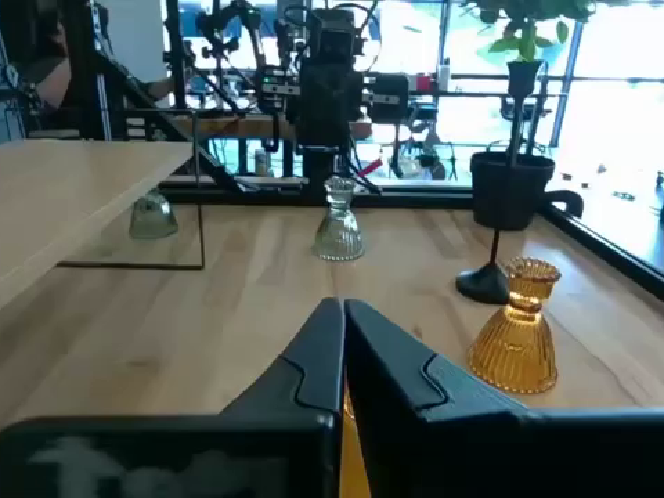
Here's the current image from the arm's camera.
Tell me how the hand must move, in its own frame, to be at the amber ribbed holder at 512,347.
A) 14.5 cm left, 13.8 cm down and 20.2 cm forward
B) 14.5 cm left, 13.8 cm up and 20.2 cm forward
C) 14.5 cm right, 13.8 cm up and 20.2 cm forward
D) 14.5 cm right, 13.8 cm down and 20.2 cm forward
D)
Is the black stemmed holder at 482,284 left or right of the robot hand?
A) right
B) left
A)
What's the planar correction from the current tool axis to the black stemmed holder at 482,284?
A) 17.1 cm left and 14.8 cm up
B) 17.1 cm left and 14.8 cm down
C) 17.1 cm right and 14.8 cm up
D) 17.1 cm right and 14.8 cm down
D)
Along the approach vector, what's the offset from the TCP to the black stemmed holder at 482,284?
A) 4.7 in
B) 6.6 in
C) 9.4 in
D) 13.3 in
D)
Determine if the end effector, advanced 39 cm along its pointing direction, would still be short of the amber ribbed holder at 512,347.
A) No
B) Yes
A)
